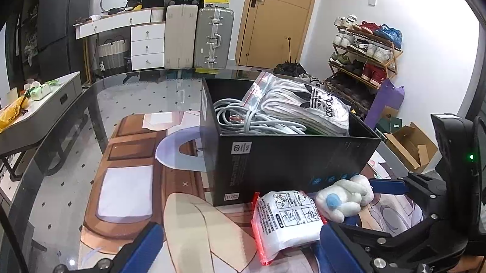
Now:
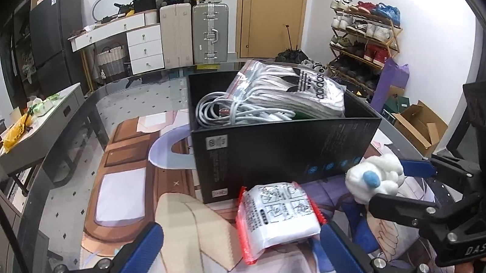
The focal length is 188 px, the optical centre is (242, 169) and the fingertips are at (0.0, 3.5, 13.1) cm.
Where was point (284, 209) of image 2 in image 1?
[296, 215]
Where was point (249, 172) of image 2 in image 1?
[262, 178]
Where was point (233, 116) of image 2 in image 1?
[248, 124]
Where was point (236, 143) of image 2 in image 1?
[254, 150]
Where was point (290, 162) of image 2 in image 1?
[298, 172]
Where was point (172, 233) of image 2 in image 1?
[181, 233]
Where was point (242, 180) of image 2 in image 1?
[254, 186]
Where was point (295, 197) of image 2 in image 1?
[305, 204]
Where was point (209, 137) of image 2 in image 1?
[236, 142]
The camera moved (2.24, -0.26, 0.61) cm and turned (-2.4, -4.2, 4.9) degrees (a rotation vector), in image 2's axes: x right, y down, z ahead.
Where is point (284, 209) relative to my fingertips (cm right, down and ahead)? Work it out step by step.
Same point in image 1: (296, 215)
Lens distortion: small
Without the rotation = (296, 215) rotated by (2.4, 4.2, -4.9) degrees = (314, 202)
Shift in x = 314 - 284 = 30 px
Pixels from centre = 314 - 242 = 72 px
Depth = (focal length · move right - pixels from centre · move ahead) / shift = (188 · 2.24 - 72 · 0.61) / 30 = (421.12 - 43.92) / 30 = 377.2 / 30 = 12.6 cm
Right of the camera = (x - centre x) · depth / focal length = (284 - 242) · 12.6 / 188 = 2.8 cm
Down from the camera = (y - centre y) · depth / focal length = (209 - 169) · 12.6 / 188 = 2.7 cm
Offset = (right, down, depth) - fingertips = (2.8, 2.7, 12.6) - (0.0, 3.5, 13.1) = (2.8, -0.8, -0.5) cm
Between the fingers? maybe
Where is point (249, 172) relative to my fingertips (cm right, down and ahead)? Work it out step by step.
Same point in image 1: (262, 178)
Lens distortion: small
Without the rotation = (262, 178) rotated by (2.4, 4.2, -4.9) degrees = (276, 168)
Shift in x = 276 - 249 = 27 px
Pixels from centre = 276 - 242 = 34 px
Depth = (focal length · move right - pixels from centre · move ahead) / shift = (188 · 2.24 - 34 · 0.61) / 27 = (421.12 - 20.74) / 27 = 400.38 / 27 = 14.8 cm
Right of the camera = (x - centre x) · depth / focal length = (249 - 242) · 14.8 / 188 = 0.6 cm
Down from the camera = (y - centre y) · depth / focal length = (172 - 169) · 14.8 / 188 = 0.2 cm
Offset = (right, down, depth) - fingertips = (0.6, 0.2, 14.8) - (0.0, 3.5, 13.1) = (0.6, -3.3, 1.7) cm
Between the fingers? no
